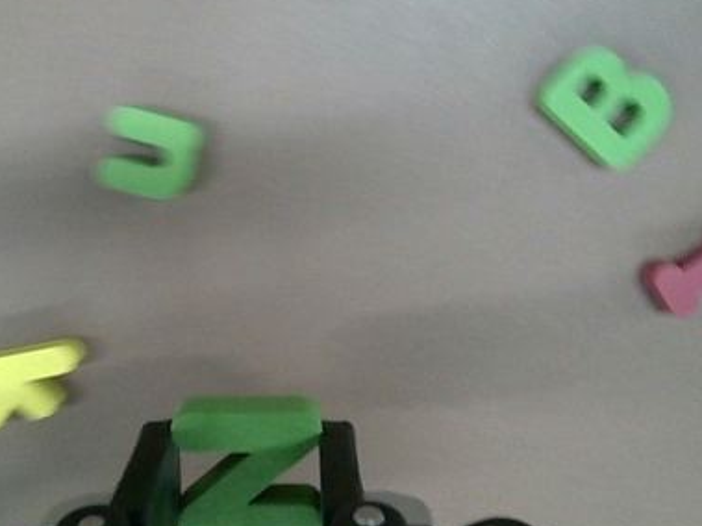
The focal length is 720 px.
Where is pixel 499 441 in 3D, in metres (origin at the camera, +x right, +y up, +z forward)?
(0.044, -0.053, 0.226)

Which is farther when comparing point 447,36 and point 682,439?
point 682,439

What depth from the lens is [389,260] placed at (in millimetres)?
209

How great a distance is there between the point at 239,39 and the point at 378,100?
0.04 meters

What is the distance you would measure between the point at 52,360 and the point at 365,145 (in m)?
0.11

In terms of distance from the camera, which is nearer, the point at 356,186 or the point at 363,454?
the point at 356,186

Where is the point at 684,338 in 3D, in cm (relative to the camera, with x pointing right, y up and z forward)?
(9.8, -2.1, 22.1)

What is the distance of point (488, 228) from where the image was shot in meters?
0.21

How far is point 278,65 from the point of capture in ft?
0.63

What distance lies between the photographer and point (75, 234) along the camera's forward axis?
0.659 ft

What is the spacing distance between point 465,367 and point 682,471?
0.248 ft

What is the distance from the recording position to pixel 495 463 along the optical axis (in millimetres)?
228

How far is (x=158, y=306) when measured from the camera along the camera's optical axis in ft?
0.68

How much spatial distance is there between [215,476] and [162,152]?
9.0 cm

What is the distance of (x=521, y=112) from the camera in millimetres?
201

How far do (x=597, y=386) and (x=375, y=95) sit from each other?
0.11 m

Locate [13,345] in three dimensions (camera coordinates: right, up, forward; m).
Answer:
(-0.100, -0.025, 0.208)

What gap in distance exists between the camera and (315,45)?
0.630 feet

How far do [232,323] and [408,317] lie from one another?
0.169ft

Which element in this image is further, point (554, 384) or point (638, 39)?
point (554, 384)

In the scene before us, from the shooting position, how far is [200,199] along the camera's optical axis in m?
0.20
